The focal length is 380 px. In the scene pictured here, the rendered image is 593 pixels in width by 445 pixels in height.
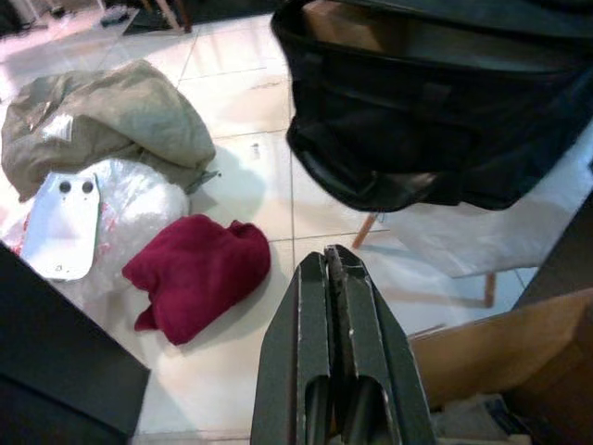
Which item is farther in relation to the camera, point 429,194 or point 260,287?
point 260,287

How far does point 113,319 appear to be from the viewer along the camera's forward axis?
91.5 centimetres

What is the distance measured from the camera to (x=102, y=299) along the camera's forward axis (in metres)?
0.87

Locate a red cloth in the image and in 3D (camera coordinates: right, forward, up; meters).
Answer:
(199, 273), at (-0.222, 0.851, -0.121)

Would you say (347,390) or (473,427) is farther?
(473,427)

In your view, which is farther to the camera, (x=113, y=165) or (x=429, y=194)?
(x=113, y=165)

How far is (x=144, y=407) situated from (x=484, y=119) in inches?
32.24

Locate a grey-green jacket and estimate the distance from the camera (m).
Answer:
(102,120), 0.926 m

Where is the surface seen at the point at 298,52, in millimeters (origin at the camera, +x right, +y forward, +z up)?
(0, 576, 255)

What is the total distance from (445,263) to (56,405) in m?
0.71

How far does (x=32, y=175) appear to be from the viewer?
96.0 cm

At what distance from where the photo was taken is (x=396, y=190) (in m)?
0.55

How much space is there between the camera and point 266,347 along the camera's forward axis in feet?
0.28

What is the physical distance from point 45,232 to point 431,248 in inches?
33.31

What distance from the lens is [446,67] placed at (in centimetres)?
44.5

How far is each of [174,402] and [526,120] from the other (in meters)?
0.80

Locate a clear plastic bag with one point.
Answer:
(111,208)

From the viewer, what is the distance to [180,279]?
84.5 cm

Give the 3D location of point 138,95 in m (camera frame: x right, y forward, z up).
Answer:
(-0.429, 1.014, 0.335)

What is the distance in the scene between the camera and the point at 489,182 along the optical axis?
20.48 inches
